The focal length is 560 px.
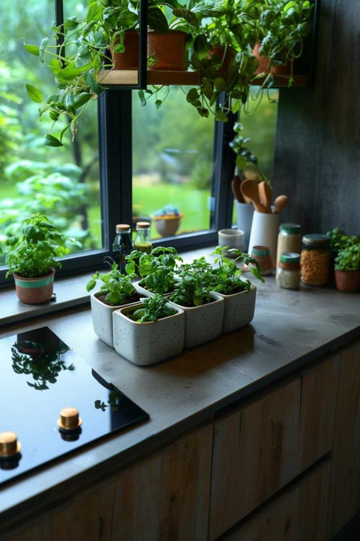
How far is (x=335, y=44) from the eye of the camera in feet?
6.47

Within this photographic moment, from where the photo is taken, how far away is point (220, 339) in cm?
157

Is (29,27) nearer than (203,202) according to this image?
Yes

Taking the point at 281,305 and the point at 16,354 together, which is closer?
the point at 16,354

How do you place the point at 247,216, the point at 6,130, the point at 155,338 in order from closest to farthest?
the point at 155,338 < the point at 247,216 < the point at 6,130

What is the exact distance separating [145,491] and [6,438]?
319 mm

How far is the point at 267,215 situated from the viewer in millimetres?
2055

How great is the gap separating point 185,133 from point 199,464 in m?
1.77

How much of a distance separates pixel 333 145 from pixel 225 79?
554 millimetres

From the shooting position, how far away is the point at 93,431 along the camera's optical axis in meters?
1.13

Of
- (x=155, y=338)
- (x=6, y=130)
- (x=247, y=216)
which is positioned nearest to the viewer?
(x=155, y=338)

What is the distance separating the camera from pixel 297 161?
218 centimetres

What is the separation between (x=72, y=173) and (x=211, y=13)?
1.93 metres

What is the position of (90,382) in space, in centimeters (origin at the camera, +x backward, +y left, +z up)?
(-133, 21, -27)

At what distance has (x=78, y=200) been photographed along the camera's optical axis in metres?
3.39

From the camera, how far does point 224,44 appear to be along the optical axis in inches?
67.1

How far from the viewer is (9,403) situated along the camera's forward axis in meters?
1.23

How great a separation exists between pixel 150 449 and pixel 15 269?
728 millimetres

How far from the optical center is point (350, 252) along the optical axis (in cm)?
191

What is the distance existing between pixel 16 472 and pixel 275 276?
4.17 ft

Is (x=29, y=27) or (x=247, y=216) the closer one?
(x=29, y=27)

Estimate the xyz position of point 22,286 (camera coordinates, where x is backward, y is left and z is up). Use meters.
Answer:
(-1.63, 0.46, -0.05)

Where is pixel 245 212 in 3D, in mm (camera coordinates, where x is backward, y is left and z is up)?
(-2219, -261, 229)
